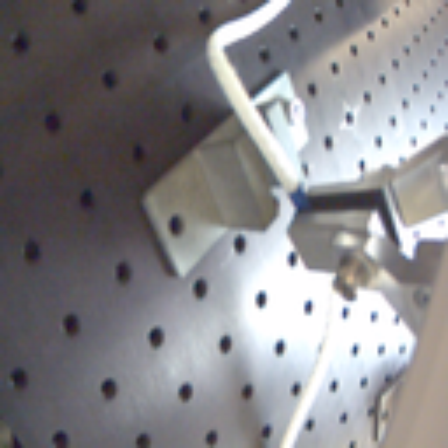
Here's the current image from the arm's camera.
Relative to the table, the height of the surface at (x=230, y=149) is 2.5 centimetres.
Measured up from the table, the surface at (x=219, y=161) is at 1.6 centimetres.
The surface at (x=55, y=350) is 0.0 centimetres above the table.
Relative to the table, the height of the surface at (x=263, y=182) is 2.9 centimetres.
